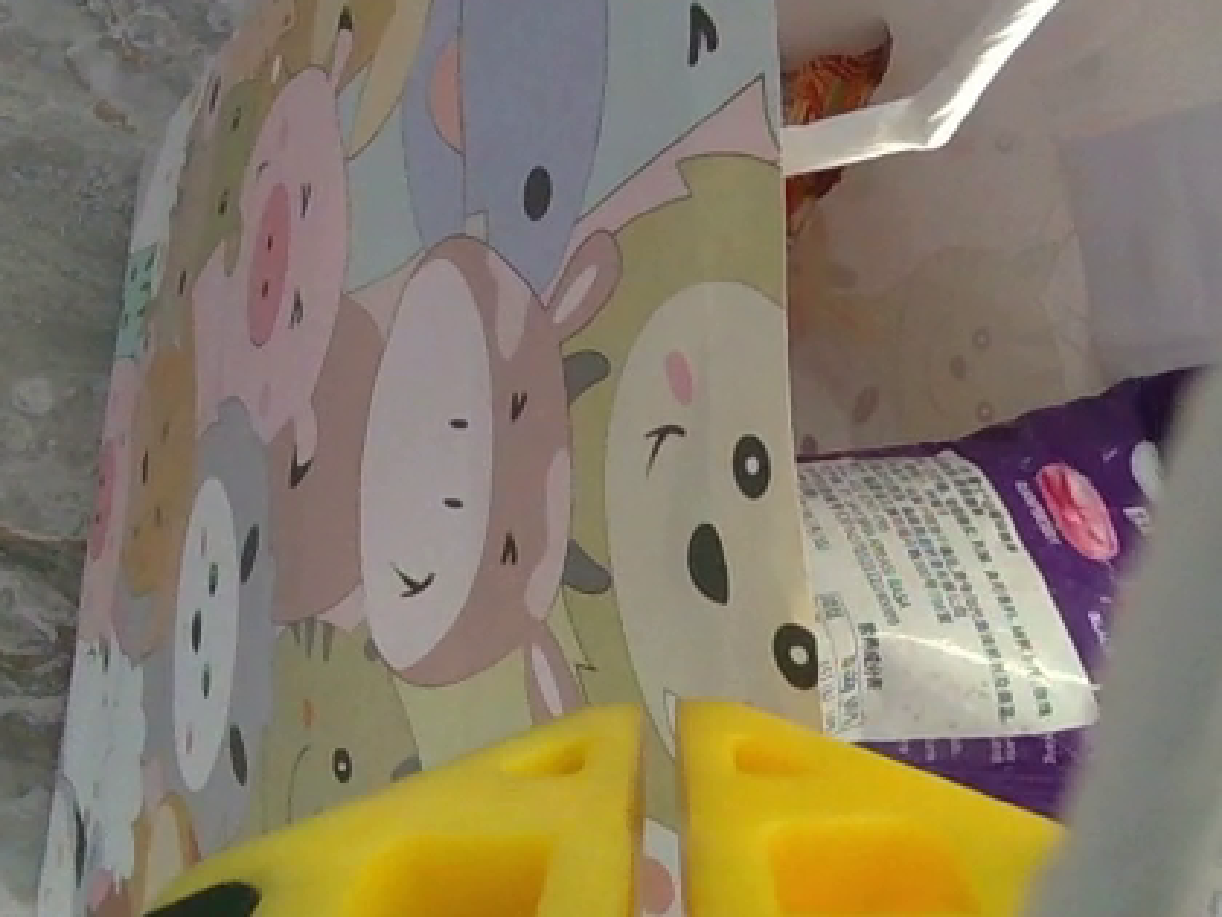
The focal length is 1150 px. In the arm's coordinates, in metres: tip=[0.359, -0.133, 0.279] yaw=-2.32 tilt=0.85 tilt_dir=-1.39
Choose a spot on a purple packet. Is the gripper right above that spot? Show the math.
Purple packet: pixel (1005, 566)
Where the gripper would land: (387, 692)
Gap right in the picture: about 0.080 m
Gap up in the picture: about 0.016 m
Picture right, in the arm's axes = (cos(yaw), sin(yaw)) = (cos(-2.32), sin(-2.32)) = (-0.681, -0.732)
Picture up, in the arm's axes = (-sin(yaw), cos(yaw)) = (0.732, -0.681)
Move = gap right * picture right + gap up * picture up = 0.080 * (-0.681, -0.732) + 0.016 * (0.732, -0.681) = (-0.043, -0.069) m
Goal = tip + move = (0.359, -0.133) + (-0.043, -0.069) = (0.316, -0.202) m
Length of the move = sqrt((-0.043)^2 + (-0.069)^2) = 0.081 m
Lined up (within 0.02 m)? 0.081 >= 0.02, so no
